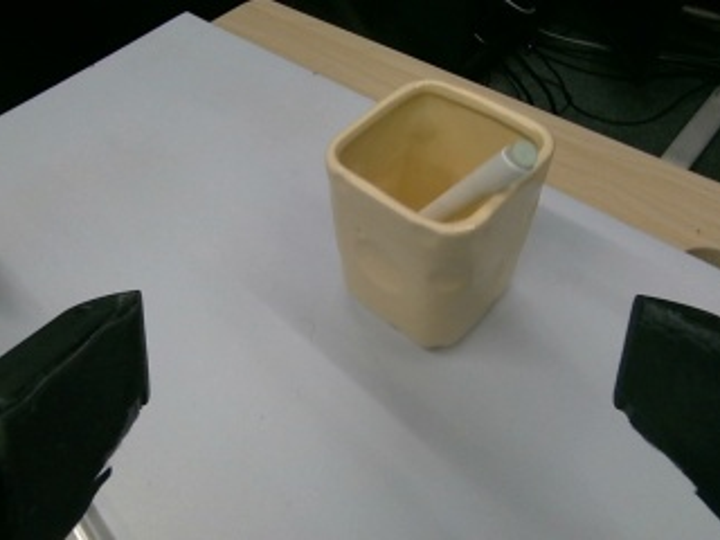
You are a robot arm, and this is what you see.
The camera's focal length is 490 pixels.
**Let me know the depth of point <226, 91>.**
About 43.9 cm from the camera.

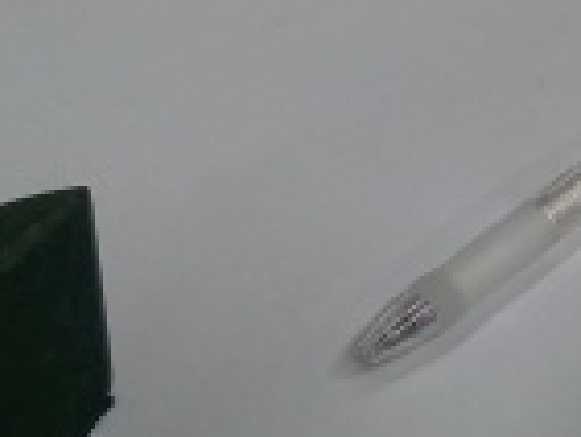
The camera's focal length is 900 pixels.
**Let me know the depth of point <451, 278>.**
About 18.7 cm from the camera.

